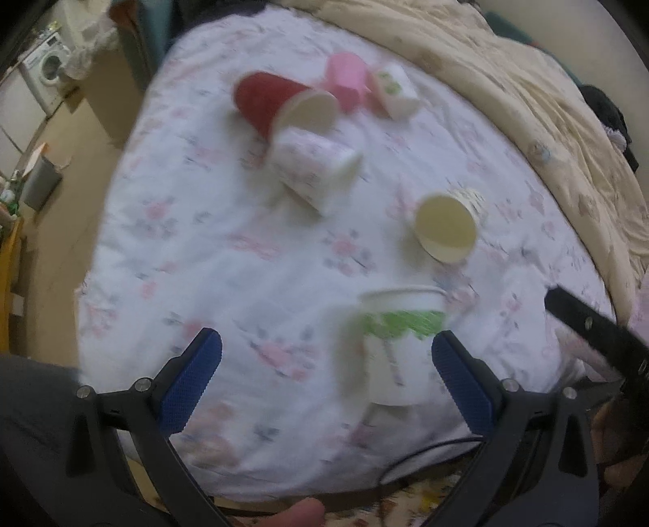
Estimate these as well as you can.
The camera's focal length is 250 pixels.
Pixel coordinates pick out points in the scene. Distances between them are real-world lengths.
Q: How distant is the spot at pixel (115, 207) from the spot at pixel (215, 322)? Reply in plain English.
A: Close to 171 mm.
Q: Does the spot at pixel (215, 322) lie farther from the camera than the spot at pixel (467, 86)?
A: No.
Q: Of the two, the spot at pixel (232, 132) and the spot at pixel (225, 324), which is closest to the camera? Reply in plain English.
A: the spot at pixel (225, 324)
